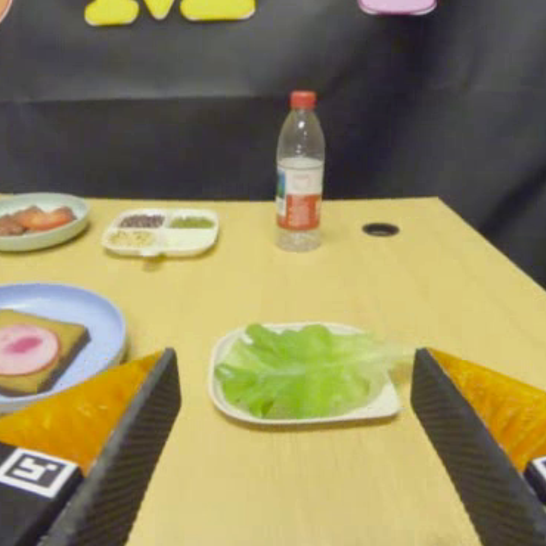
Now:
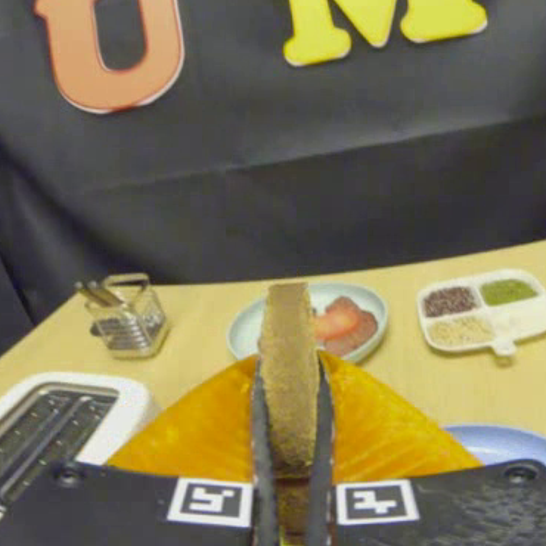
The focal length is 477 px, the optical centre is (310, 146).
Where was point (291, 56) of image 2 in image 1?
[89, 17]
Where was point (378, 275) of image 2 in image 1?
[111, 201]
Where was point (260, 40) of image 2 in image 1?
[70, 1]
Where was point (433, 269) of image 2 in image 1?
[154, 203]
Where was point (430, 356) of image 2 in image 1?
[101, 253]
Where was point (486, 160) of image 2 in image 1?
[225, 126]
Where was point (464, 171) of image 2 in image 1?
[204, 133]
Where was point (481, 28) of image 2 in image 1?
[248, 16]
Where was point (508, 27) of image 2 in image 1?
[272, 18]
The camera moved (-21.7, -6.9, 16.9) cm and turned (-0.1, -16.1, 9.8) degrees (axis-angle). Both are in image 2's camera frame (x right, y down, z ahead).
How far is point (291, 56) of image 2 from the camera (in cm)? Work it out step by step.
Same point in image 1: (89, 17)
Lens distortion: too large to triangulate
Estimated depth ≈ 82.0 cm
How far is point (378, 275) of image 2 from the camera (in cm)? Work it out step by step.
Same point in image 1: (111, 201)
Lens distortion: too large to triangulate
Estimated depth ≈ 71.3 cm
